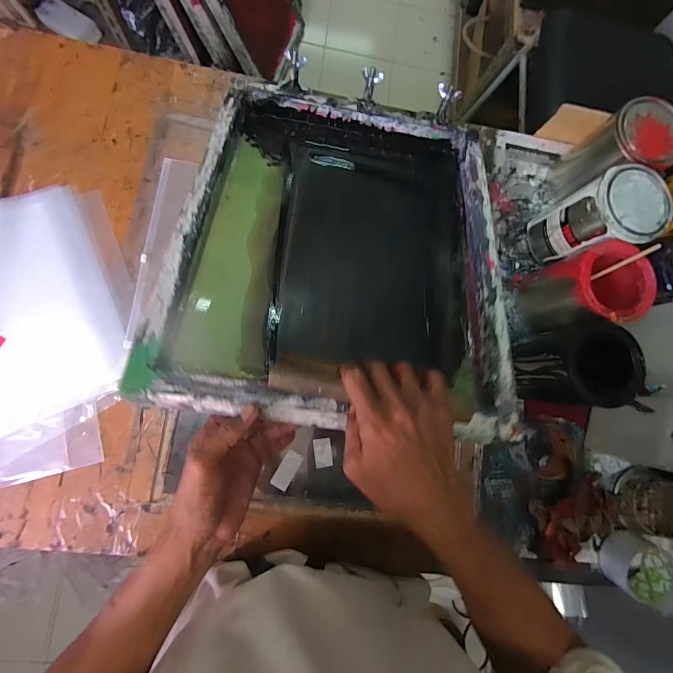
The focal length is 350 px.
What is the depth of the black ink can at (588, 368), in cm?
52.8
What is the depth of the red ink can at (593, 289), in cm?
54.2
